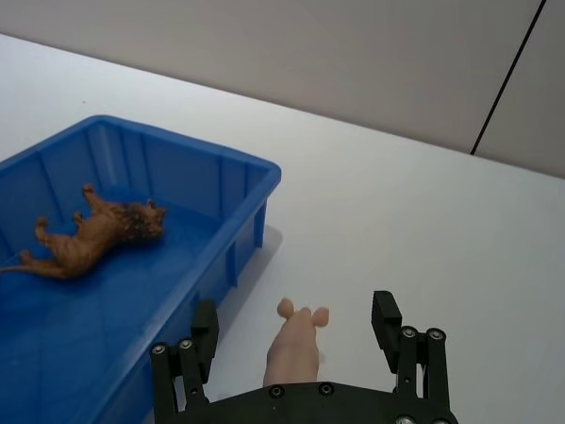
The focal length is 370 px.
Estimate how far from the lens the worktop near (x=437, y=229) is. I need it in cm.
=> around 37.2 cm
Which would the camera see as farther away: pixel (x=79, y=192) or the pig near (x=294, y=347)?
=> pixel (x=79, y=192)
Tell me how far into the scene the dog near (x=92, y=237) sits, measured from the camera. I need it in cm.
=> around 28.2 cm
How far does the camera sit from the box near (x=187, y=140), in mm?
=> around 308 mm
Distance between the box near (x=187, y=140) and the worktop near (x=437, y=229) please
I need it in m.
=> around 0.255 m
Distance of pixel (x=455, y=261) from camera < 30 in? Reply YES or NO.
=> YES
